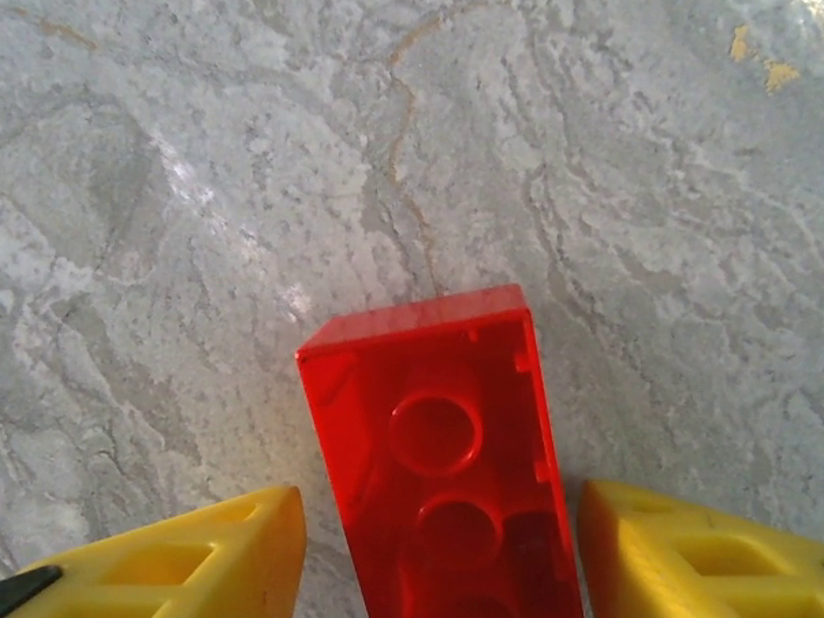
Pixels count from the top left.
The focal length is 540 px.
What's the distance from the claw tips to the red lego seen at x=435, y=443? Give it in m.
0.022m
